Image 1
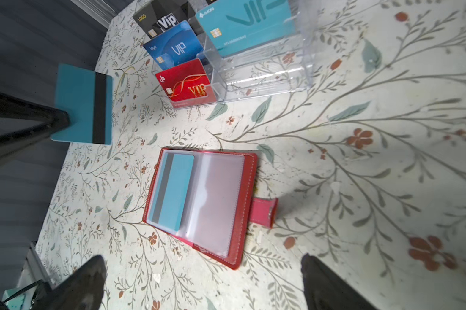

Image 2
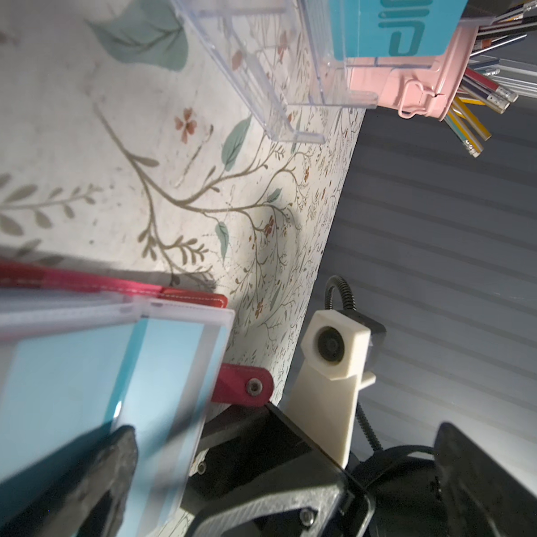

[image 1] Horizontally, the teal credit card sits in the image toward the left.
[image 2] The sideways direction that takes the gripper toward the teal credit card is right.
